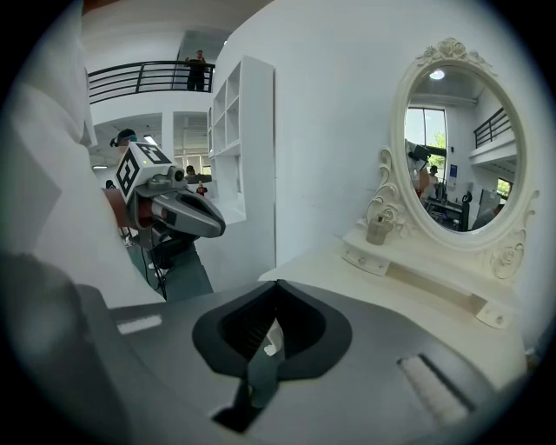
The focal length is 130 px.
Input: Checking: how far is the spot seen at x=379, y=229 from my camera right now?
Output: Depth: 0.357 meters.
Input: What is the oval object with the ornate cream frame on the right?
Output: A mirror
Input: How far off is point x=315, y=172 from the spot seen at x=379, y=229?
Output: Roughly 0.434 meters in a straight line.
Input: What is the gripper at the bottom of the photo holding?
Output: Nothing clearly visible
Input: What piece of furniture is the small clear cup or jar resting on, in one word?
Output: Dresser
